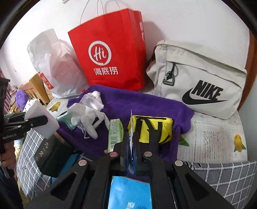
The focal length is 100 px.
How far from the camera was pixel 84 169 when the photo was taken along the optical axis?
0.188 ft

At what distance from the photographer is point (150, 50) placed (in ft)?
1.05

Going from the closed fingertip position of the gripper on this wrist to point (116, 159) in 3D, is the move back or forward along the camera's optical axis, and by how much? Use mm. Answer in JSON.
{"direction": "back", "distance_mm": 55}

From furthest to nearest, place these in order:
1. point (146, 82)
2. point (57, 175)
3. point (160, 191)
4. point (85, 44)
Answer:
point (146, 82)
point (85, 44)
point (57, 175)
point (160, 191)

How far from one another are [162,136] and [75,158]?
0.23m

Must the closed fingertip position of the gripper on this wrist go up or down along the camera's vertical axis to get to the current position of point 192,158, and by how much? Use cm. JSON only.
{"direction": "down", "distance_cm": 7.6}

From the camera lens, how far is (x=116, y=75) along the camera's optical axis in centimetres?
30.4

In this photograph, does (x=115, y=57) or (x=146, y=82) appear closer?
(x=115, y=57)

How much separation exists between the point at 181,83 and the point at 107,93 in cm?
23.3

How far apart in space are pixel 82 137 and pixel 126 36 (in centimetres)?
29.0

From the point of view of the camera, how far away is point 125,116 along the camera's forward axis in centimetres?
27.1

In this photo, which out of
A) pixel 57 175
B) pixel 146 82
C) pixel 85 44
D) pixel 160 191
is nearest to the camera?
pixel 160 191

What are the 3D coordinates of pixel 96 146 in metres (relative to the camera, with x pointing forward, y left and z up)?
(0.221, 0.084, -0.092)

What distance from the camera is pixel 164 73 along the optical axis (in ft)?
0.82

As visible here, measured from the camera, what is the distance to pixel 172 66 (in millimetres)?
226

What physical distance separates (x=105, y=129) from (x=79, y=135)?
0.266ft

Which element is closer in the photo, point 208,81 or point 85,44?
point 208,81

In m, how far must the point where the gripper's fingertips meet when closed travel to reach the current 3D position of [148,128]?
0.10

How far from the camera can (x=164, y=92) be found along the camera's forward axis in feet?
0.86

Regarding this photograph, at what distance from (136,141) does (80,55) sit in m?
0.34

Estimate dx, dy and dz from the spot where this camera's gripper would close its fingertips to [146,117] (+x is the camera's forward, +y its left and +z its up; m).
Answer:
(0.115, -0.039, 0.017)

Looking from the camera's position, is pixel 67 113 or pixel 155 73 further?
pixel 155 73

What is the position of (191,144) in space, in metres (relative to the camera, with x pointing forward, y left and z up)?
(0.195, -0.149, -0.085)

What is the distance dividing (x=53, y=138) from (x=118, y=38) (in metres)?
0.31

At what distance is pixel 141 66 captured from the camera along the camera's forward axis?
0.910 ft

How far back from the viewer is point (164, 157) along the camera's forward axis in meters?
0.18

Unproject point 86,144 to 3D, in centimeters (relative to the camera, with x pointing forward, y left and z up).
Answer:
(22.6, 11.3, -8.9)
